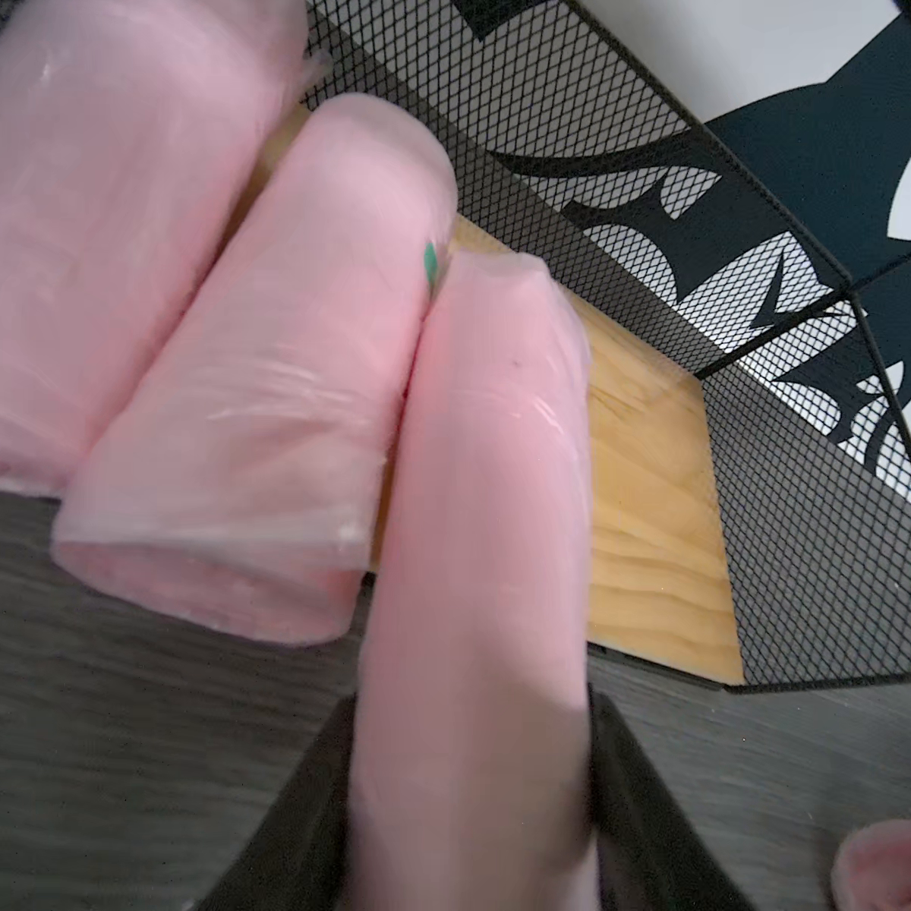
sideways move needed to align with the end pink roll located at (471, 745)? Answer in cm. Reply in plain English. It's 0.1 centimetres right.
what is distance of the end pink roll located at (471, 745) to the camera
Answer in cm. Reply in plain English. Close to 7.1 centimetres.
